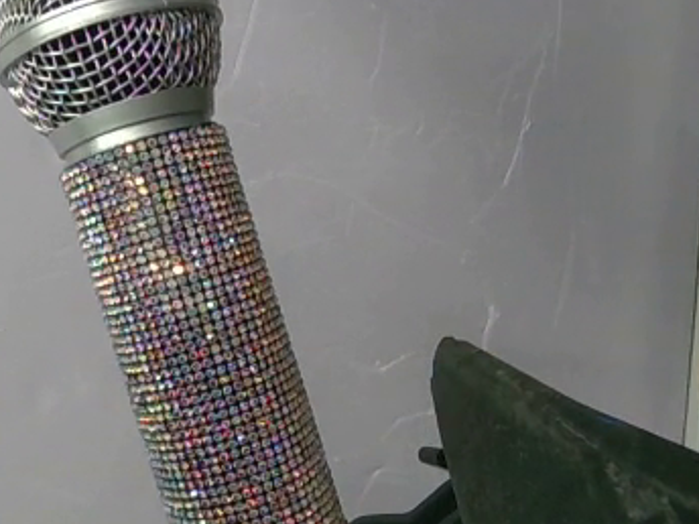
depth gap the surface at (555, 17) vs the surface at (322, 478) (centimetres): 36.4
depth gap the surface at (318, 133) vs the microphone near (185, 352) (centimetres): 27.4
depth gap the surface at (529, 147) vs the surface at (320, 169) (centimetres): 8.7
